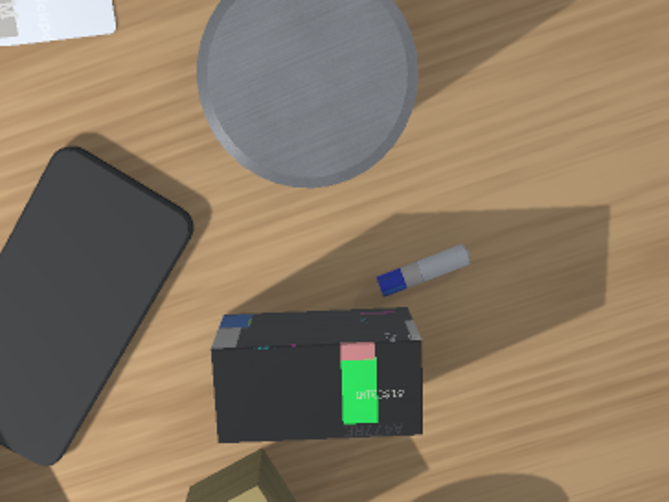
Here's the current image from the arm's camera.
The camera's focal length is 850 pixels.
- the can seen at (307,72)/the box seen at (317,376) farther from lens: The box
- camera range to the phone seen at (59,306): 402 mm
- the battery seen at (423,271) z-depth: 401 mm
- the point at (399,179) observed depth: 404 mm
- measured depth of the point at (68,401): 411 mm
- viewer distance to the point at (307,363): 358 mm
- the point at (39,166) depth value: 398 mm
- the point at (37,370) camera range: 407 mm
